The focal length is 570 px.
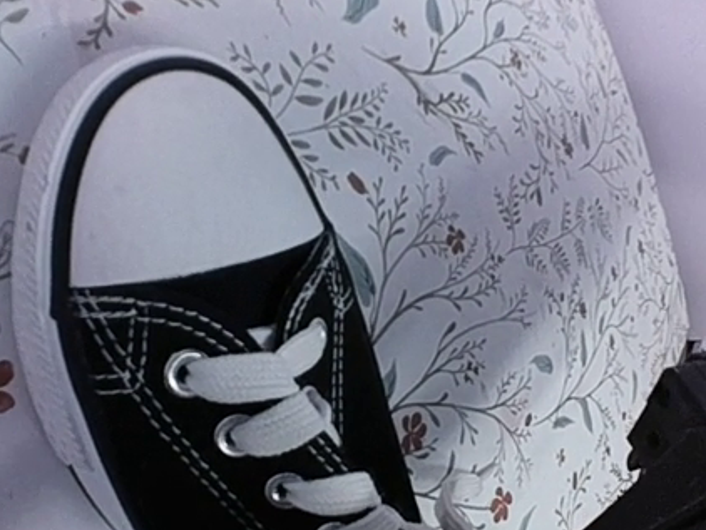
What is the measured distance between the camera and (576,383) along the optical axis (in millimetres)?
317

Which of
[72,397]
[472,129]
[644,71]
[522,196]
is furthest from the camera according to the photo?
[644,71]

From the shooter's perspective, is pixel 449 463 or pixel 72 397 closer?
pixel 72 397

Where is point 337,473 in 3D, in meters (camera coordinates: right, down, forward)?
(-0.004, 0.045, 0.117)

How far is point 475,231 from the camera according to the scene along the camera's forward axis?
0.26 metres

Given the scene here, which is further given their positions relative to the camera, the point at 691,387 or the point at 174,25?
the point at 174,25

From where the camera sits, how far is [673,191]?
1.954 ft

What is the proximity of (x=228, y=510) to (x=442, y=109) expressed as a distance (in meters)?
0.21

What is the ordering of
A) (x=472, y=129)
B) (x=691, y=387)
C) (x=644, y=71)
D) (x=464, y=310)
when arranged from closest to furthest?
(x=691, y=387) < (x=464, y=310) < (x=472, y=129) < (x=644, y=71)

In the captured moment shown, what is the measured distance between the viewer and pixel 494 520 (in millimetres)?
233

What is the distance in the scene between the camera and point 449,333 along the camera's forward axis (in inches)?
9.11

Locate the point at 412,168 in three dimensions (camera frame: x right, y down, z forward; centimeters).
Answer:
(2.4, -4.0, 23.4)

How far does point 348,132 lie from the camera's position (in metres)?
0.21

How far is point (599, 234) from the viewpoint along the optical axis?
0.39 meters

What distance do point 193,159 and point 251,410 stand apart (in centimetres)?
5.2

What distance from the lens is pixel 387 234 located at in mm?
214

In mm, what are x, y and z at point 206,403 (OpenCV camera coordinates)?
(-29, 27, 106)

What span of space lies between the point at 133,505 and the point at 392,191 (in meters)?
0.15

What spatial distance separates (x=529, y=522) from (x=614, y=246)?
246mm

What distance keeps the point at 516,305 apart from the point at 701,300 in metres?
0.49

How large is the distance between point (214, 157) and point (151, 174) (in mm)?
16

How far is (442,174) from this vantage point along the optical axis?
0.821 feet
